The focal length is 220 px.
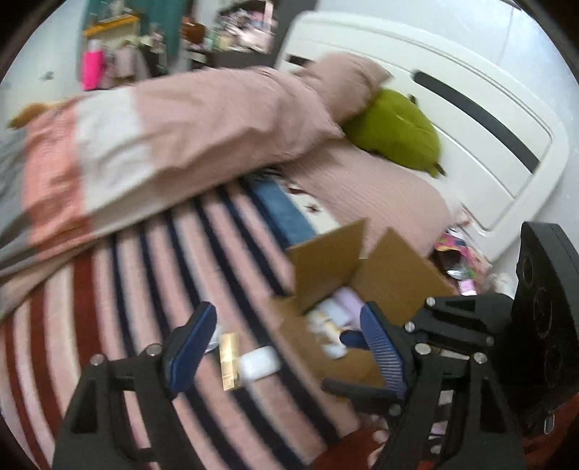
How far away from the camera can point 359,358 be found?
0.319 m

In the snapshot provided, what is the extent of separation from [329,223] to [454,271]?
350 millimetres

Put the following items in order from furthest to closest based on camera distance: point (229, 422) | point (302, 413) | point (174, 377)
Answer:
point (302, 413)
point (229, 422)
point (174, 377)

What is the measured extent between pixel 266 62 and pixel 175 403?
5.125 ft

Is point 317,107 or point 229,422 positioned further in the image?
point 317,107

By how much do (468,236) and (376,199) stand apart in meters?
0.422

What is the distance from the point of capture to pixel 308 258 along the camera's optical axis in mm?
245

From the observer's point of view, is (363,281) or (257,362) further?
(363,281)

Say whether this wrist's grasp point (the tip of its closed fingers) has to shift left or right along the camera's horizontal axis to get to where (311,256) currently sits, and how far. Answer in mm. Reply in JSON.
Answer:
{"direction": "right", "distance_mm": 25}

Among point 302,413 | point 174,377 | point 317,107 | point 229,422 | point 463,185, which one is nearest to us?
point 174,377

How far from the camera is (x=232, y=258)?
40.5 cm

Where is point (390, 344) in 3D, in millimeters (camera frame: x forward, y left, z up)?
(83, -44, -43)

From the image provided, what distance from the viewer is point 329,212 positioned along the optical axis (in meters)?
0.527

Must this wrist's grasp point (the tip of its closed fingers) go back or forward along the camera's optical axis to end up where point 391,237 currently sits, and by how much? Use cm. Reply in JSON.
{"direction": "forward", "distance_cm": 14.9}

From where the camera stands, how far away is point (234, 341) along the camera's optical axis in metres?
0.312

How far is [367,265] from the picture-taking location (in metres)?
0.320

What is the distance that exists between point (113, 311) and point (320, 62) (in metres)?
0.735

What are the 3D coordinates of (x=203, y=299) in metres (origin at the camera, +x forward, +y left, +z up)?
(0.343, 0.142, -0.092)

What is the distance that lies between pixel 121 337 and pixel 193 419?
0.172 meters

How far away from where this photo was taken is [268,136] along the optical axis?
1.502 feet

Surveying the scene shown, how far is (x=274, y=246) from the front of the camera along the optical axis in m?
0.444

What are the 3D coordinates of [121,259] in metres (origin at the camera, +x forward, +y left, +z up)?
(0.347, 0.332, -0.029)

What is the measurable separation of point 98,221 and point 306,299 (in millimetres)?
419

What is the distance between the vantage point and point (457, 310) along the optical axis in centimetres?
12.8

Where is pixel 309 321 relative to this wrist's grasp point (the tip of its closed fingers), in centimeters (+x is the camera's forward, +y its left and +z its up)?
(20.8, -3.3, -8.9)

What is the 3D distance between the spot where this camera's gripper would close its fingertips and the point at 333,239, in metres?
0.145

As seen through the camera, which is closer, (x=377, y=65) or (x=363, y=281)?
(x=363, y=281)
